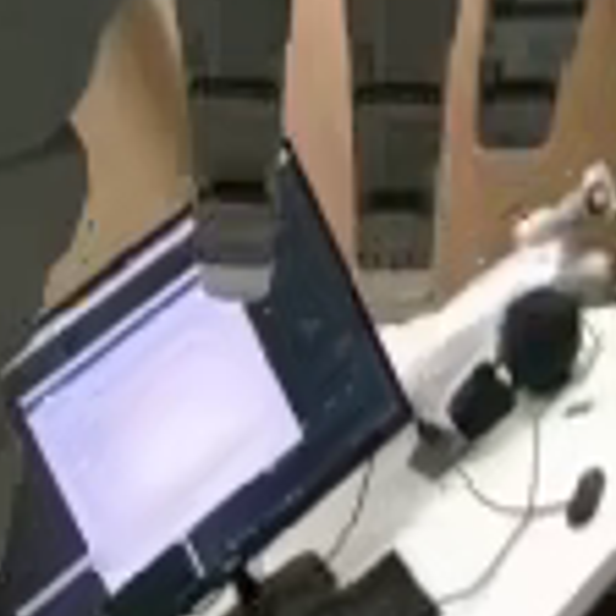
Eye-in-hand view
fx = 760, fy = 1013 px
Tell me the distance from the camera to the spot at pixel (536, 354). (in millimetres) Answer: 1007 millimetres
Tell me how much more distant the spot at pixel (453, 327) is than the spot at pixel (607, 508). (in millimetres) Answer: 369 millimetres
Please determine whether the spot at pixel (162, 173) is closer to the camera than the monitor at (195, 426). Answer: no
